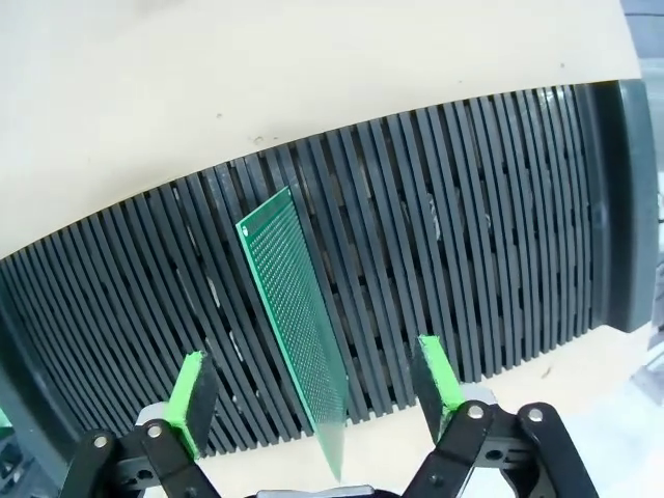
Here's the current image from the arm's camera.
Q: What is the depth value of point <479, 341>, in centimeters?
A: Somewhere near 22.1 centimeters.
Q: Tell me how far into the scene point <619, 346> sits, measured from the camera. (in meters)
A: Approximately 0.268 meters.
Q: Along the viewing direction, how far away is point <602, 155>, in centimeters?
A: Estimated at 18.9 centimeters.
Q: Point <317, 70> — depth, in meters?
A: About 0.185 meters.
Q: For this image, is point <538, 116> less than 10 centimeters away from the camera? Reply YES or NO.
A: NO
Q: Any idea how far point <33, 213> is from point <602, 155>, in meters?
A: About 0.367 meters.
